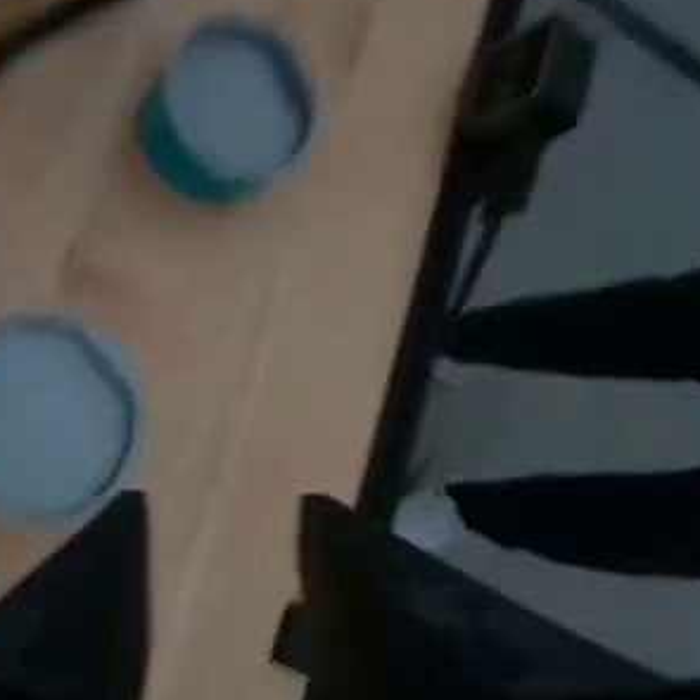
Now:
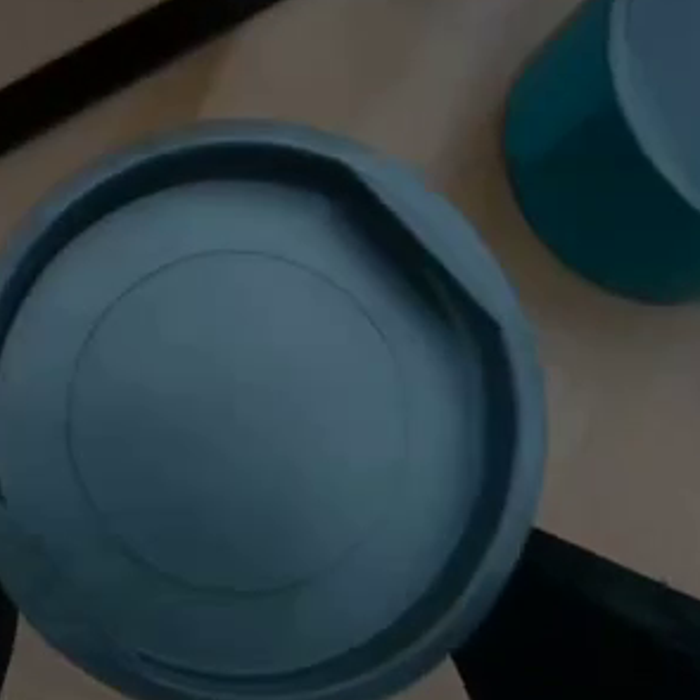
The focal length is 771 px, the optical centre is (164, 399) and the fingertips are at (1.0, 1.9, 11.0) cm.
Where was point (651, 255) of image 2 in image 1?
[201, 182]
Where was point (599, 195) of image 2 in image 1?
[175, 158]
